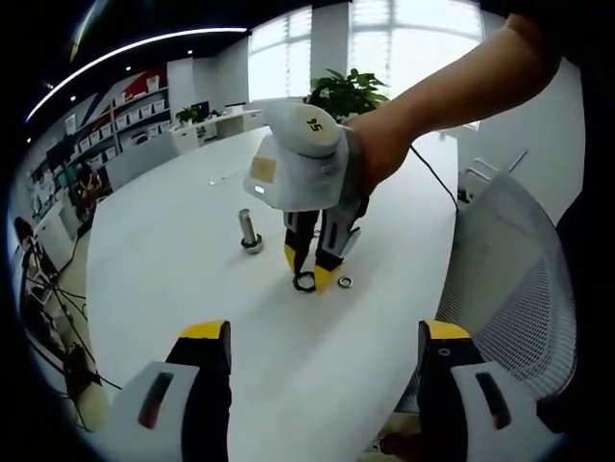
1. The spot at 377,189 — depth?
47.2 cm or so.
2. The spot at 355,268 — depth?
27.9 cm or so.
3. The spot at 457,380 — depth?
4.8 cm or so.
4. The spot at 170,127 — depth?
238.8 cm or so.
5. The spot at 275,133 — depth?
11.1 cm or so.
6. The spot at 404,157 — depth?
17.2 cm or so.
